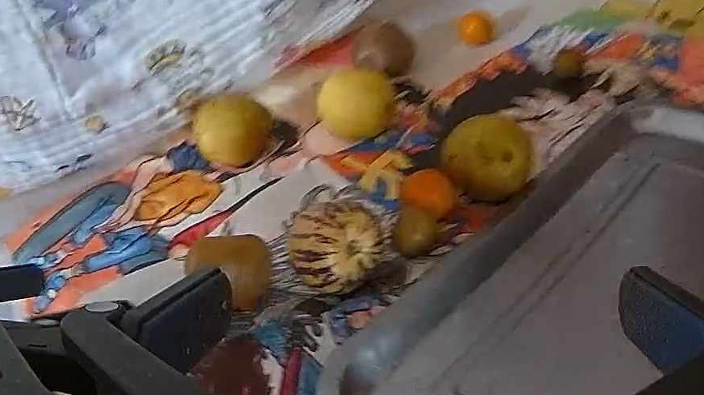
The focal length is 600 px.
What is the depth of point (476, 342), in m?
0.27
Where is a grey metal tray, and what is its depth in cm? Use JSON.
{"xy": [508, 337], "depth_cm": 27.3}
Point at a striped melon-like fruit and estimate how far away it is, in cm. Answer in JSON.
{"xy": [335, 239], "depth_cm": 29.9}
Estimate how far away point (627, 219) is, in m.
0.32
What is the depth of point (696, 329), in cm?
9.3
